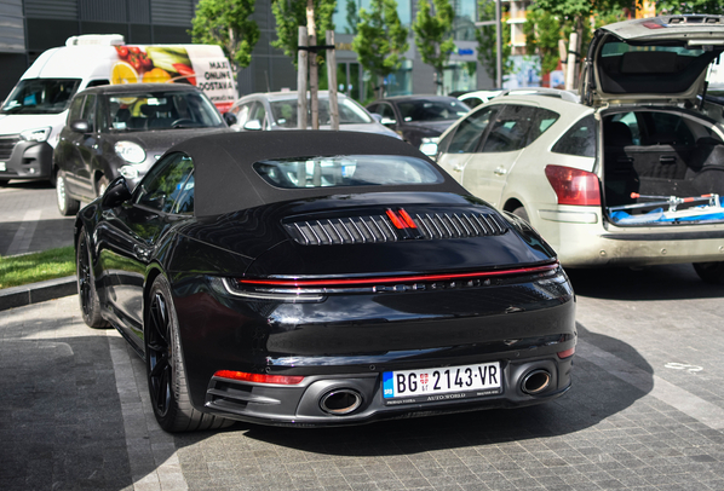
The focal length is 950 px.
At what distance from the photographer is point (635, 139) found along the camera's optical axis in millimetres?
8719

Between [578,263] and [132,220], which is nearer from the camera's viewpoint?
[132,220]

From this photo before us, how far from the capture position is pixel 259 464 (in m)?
4.21

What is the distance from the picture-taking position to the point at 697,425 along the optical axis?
4.72 m

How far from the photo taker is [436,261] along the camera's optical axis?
4.04 m

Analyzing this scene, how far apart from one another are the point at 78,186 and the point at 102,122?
3.16ft

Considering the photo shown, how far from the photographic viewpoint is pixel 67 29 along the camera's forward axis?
37.0 m

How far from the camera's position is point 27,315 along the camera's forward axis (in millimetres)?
7428

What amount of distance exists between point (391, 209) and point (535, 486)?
1.38 meters

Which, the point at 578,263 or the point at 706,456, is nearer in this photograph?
the point at 706,456

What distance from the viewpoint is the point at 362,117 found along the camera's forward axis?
1612 cm

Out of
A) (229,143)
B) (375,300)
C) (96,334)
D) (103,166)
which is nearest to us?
(375,300)

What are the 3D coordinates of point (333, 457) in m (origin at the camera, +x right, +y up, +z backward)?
(-0.13, -0.96, -4.30)

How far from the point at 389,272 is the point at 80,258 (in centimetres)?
378

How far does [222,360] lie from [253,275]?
1.31ft

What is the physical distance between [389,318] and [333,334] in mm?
237

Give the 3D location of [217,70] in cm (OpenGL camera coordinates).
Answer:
(-306, 371, -2015)

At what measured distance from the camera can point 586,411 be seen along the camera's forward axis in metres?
4.94

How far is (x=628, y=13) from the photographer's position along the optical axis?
182 ft

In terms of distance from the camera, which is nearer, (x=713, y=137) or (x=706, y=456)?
(x=706, y=456)

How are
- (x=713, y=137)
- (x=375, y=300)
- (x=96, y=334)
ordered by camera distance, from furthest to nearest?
(x=713, y=137), (x=96, y=334), (x=375, y=300)

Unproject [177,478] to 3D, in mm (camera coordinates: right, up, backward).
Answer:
(-790, -997, -4057)

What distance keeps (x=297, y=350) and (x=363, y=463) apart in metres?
0.70
